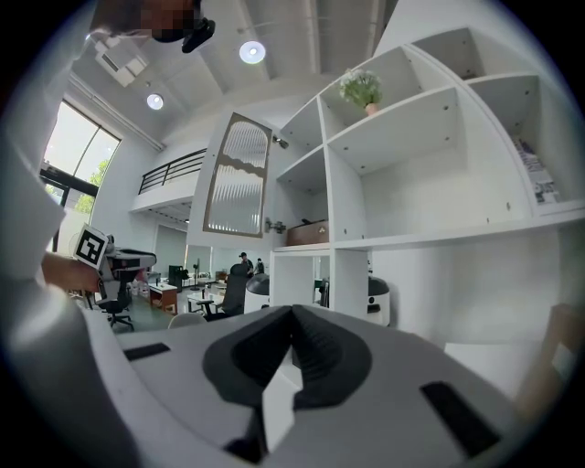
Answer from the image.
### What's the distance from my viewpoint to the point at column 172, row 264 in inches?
173.9

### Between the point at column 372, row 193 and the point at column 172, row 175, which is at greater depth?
point at column 172, row 175

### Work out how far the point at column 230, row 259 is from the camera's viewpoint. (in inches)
233.6

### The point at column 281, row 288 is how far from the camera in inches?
20.5

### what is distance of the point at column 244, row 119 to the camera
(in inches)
19.5

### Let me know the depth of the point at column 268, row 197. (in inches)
21.5

